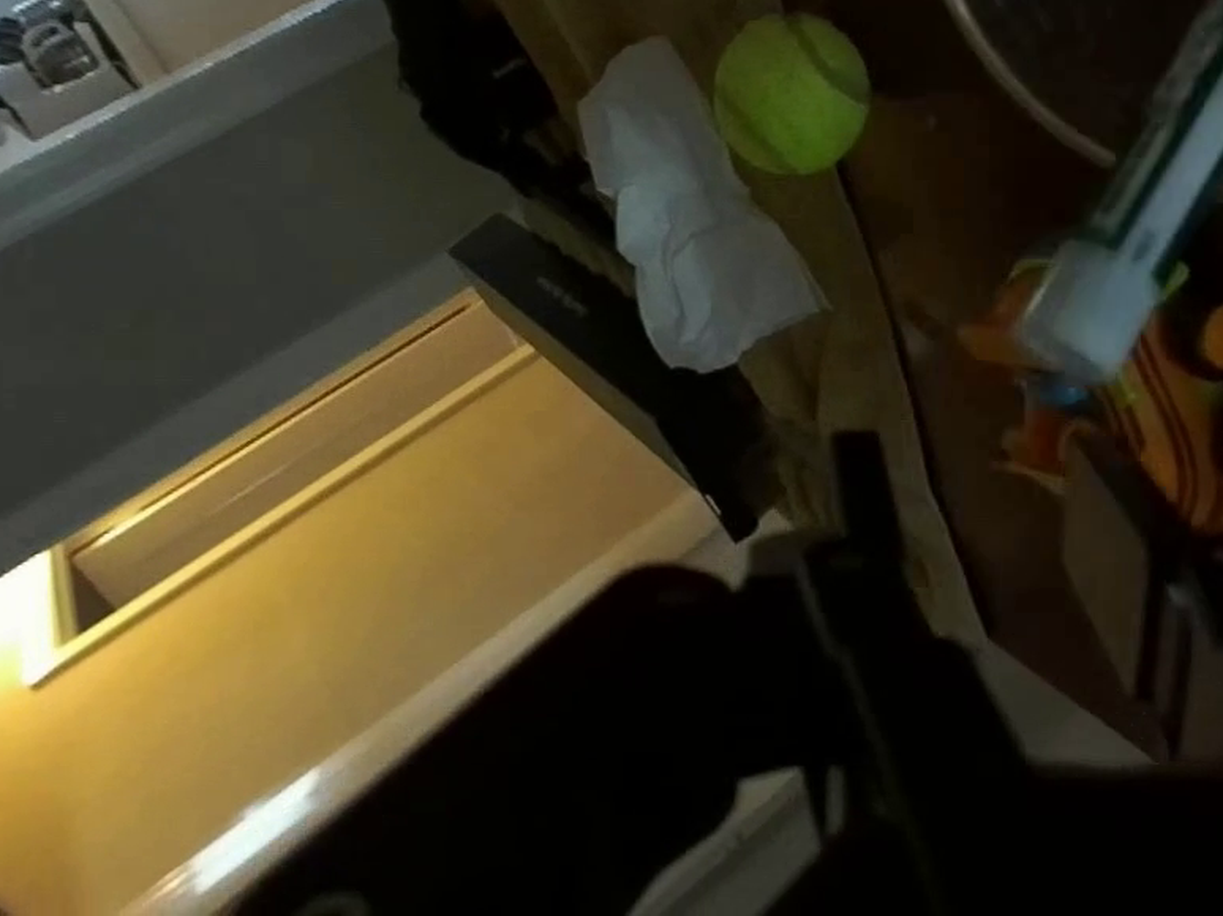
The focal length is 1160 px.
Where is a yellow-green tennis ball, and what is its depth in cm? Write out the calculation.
Pixel: (794, 68)
Opposite edges: (792, 16), (792, 172)
Apparent span = 172 - 16 = 156 px
Physical span ≈ 5.9 cm
Depth = focal length · physical span / apparent span = 1160 · 5.9 / 156 = 43.9 cm
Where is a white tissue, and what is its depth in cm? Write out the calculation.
Pixel: (722, 278)
Opposite edges: (597, 84), (751, 343)
Apparent span = √((751 - 597)² + (343 - 84)²) = 301 px
Physical span ≈ 15.8 cm
Depth = focal length · physical span / apparent span = 1160 · 15.8 / 301 = 60.9 cm
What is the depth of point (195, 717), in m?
2.813
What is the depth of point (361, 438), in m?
3.960
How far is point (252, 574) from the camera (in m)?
3.334
